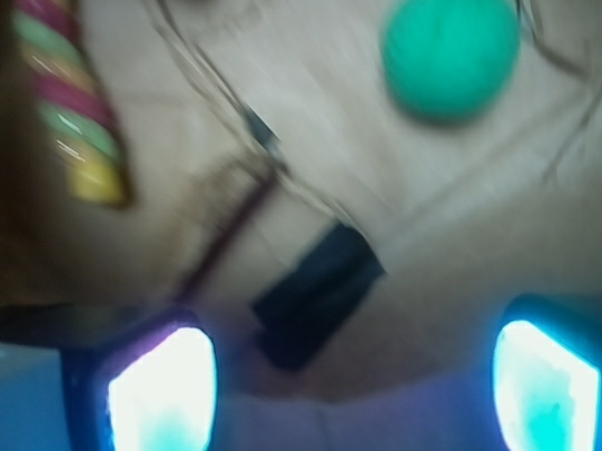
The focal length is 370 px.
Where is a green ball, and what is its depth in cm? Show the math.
Pixel: (451, 39)
Endpoints: (404, 3), (496, 95)
Size in pixels = √((496 − 404)² + (95 − 3)²) = 130 px
Actual size ≈ 3.6 cm
Distance = focal length × actual size / size in pixels = 370 × 3.6 / 130 = 10.2 cm
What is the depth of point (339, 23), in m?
0.127
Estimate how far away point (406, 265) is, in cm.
13.4
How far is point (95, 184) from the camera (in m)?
0.114
